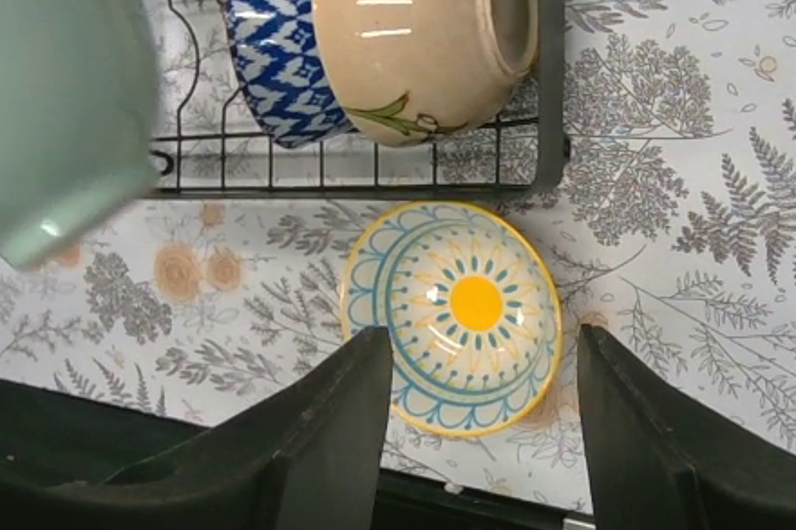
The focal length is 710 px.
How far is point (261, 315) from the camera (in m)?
0.467
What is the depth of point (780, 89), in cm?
33.7
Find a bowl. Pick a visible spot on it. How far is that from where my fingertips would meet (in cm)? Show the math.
Where the fingertips would meet: pixel (482, 342), depth ≈ 14.9 cm
Bowl: pixel (442, 274), depth ≈ 40.4 cm
Forward = object depth - fingertip depth = 40.4 - 14.9 = 25.5 cm
Right of the fingertips ≈ -2.5 cm
Down from the fingertips ≈ -0.6 cm
Total distance = sqrt(forward^2 + right^2 + down^2) = sqrt(25.5^2 + (-2.5)^2 + (-0.6)^2) = 25.6 cm
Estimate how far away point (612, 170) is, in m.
0.371
